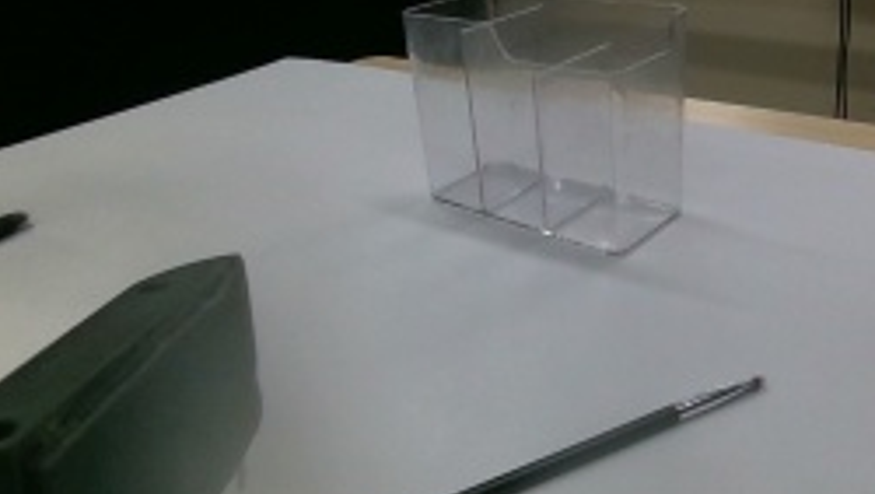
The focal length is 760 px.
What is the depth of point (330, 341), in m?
0.299
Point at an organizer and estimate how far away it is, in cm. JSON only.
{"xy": [547, 71], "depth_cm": 32.1}
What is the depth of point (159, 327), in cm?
6.7
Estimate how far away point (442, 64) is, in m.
0.363
